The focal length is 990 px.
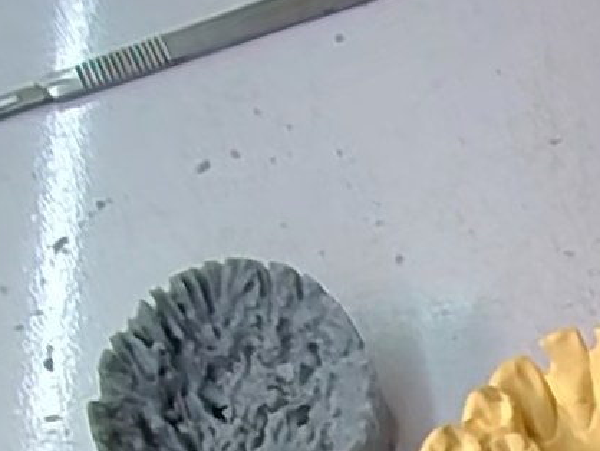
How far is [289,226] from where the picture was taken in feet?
0.755

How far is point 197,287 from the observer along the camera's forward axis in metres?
0.192

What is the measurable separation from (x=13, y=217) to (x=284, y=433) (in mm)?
93

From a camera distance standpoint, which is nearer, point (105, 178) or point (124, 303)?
point (124, 303)

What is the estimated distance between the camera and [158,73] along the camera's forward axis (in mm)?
265

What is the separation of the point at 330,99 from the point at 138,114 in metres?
0.049

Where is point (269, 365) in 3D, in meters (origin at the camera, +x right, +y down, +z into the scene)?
(-0.006, 0.028, 0.197)

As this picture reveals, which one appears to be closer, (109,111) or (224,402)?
(224,402)

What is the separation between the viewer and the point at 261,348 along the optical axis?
196mm

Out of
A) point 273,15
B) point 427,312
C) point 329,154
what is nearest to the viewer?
point 427,312

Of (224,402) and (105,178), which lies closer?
(224,402)

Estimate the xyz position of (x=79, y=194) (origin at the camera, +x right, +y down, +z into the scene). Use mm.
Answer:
(-53, -7, 244)

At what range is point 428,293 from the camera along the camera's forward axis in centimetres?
21.5

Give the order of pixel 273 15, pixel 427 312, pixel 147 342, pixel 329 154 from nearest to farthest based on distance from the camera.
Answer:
pixel 147 342 → pixel 427 312 → pixel 329 154 → pixel 273 15

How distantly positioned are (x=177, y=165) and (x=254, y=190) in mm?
21

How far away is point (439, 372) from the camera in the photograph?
0.666 feet

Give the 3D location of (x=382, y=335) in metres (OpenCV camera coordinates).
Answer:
(0.018, 0.023, 0.209)

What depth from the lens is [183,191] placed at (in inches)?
9.50

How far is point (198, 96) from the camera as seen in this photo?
259 mm

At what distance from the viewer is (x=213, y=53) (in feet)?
0.875

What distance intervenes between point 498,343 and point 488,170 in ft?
0.158

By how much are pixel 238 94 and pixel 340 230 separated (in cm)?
5.1

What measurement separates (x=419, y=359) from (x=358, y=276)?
25mm
